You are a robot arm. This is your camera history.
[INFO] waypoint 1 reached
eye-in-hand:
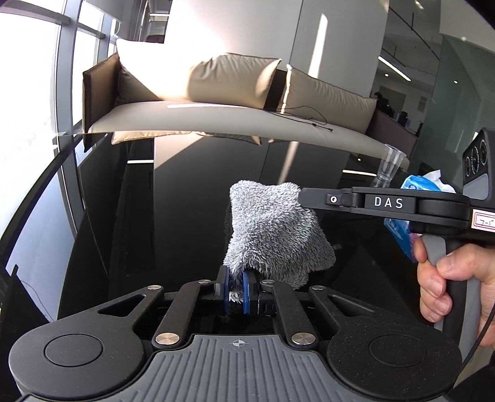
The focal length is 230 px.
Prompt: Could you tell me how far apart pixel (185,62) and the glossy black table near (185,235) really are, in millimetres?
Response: Around 1213mm

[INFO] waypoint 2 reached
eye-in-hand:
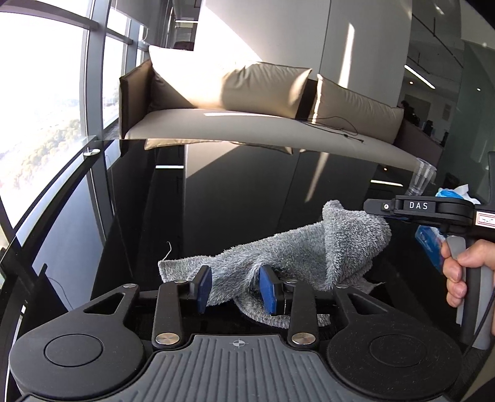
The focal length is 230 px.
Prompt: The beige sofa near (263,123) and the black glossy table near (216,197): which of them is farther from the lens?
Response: The beige sofa

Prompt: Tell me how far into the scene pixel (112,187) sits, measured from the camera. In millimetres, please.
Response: Around 321mm

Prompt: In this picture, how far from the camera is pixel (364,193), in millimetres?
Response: Around 440mm

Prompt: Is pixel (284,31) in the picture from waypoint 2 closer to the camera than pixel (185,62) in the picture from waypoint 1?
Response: No

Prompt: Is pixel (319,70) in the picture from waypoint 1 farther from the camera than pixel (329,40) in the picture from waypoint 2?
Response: Yes

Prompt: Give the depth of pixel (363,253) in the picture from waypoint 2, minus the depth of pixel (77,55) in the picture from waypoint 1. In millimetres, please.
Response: -1441mm

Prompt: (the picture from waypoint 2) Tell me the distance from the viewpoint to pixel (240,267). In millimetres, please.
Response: Around 164mm

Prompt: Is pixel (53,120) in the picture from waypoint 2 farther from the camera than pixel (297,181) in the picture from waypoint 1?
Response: Yes

